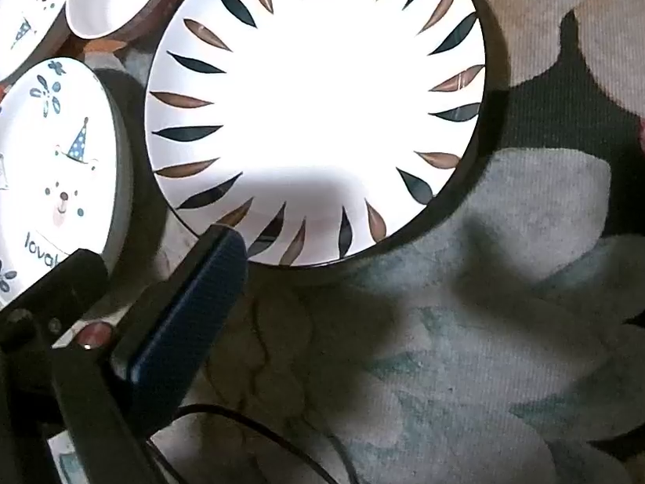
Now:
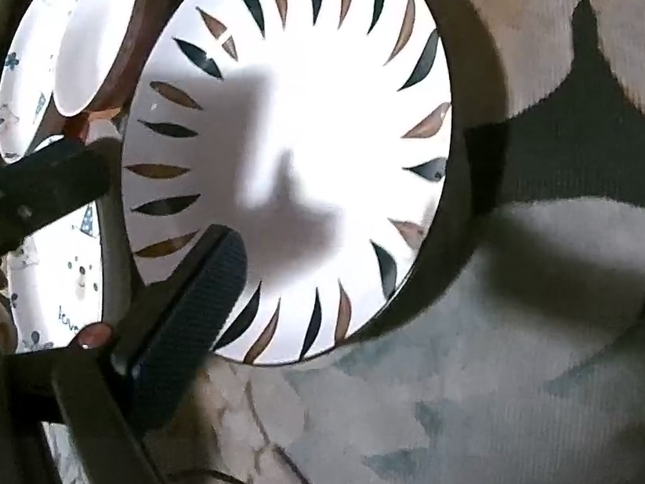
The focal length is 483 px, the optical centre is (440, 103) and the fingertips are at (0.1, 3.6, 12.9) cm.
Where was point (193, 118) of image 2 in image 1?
[221, 57]
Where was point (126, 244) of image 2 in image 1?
[140, 162]
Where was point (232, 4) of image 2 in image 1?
out of view
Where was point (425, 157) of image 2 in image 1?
[450, 105]
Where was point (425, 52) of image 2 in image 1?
[458, 29]
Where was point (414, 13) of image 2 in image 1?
out of view
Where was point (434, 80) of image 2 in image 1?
[464, 50]
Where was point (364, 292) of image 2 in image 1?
[395, 208]
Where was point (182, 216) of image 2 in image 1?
[203, 143]
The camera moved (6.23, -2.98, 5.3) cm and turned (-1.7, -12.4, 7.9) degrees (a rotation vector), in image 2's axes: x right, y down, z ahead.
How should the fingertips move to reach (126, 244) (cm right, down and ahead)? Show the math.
Match in image 1: (140, 162)
Lens distortion: too large to triangulate
Depth ~ 23.5 cm
Right of the camera ~ -18.7 cm
Down from the camera ~ 8.4 cm
From the fingertips = (right, down, depth) - fingertips = (-18.7, 8.4, 23.5) - (0.1, 3.6, 12.9) = (-18.8, 4.8, 10.6) cm
If I closed now, would that point be between the fingertips? no
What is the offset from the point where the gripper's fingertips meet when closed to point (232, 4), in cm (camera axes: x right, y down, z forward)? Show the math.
Match in image 1: out of view, so can't triangulate
Depth ~ 24.6 cm
Right of the camera ~ -11.5 cm
Down from the camera ~ -5.5 cm
From the fingertips = (right, down, depth) - fingertips = (-11.5, -5.5, 24.6) - (0.1, 3.6, 12.9) = (-11.6, -9.1, 11.7) cm
If I closed now, would that point be between the fingertips? no
